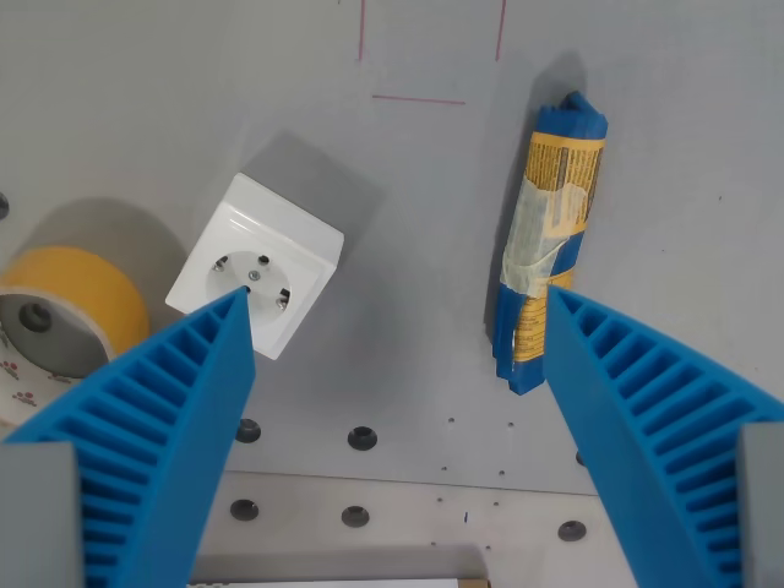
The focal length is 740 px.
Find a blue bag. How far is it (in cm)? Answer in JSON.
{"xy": [551, 232], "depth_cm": 35.8}
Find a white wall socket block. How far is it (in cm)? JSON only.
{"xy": [255, 263], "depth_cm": 36.1}
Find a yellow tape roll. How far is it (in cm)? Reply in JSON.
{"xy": [67, 306], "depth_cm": 35.4}
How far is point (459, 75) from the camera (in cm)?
35.7
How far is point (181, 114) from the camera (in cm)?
36.4
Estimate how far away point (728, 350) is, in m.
0.428
